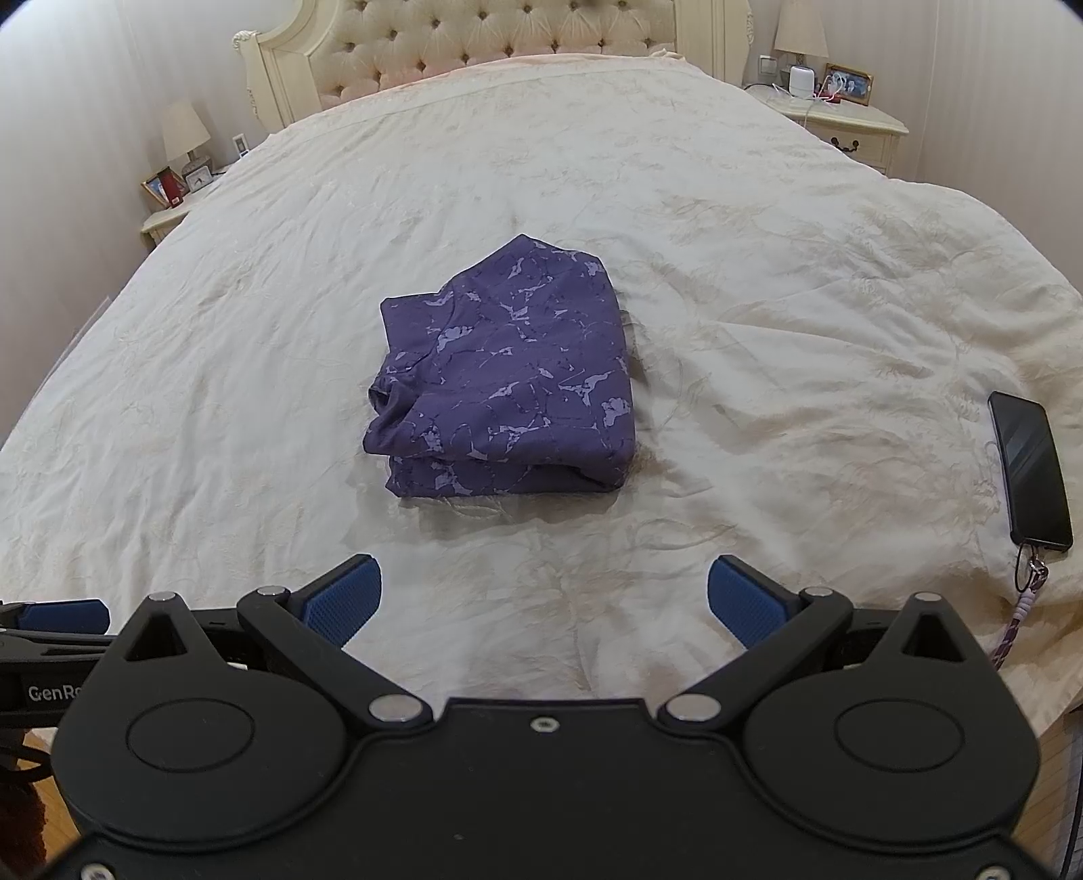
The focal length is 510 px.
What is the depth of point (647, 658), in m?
0.335
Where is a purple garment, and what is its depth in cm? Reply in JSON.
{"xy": [501, 389], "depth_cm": 39.4}
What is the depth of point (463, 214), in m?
0.743
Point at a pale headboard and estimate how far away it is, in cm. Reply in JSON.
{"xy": [340, 50], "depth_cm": 115.0}
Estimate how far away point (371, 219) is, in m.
0.774
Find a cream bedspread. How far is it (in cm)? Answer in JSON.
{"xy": [825, 322], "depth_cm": 44.2}
